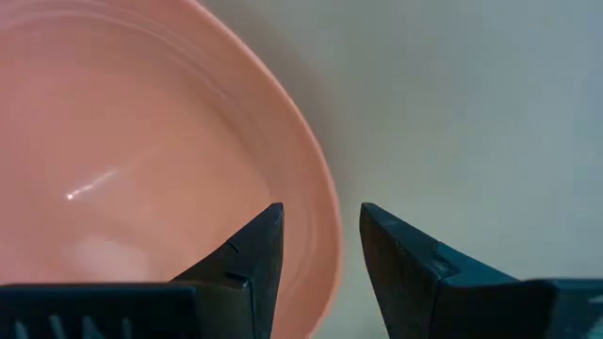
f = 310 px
the point at [458, 206] distance from lens ... 6.3 in
lens-to-point at [320, 75] distance ... 5.6 in
depth of the point at [301, 73] ... 5.6 in
